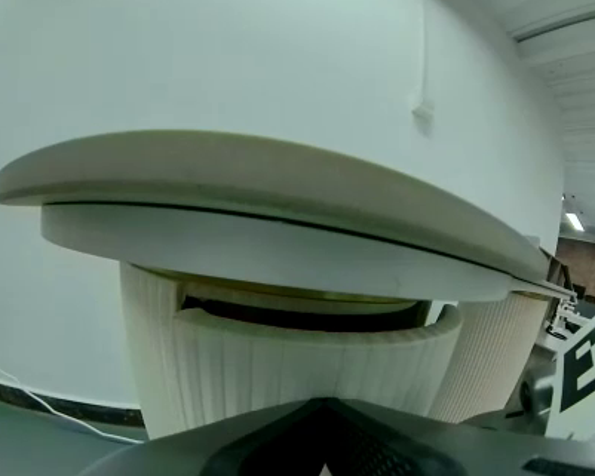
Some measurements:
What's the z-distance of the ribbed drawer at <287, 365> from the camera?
98 millimeters.
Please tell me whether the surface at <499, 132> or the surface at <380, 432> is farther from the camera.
The surface at <499, 132>.
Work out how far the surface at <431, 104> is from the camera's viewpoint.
737 millimeters.
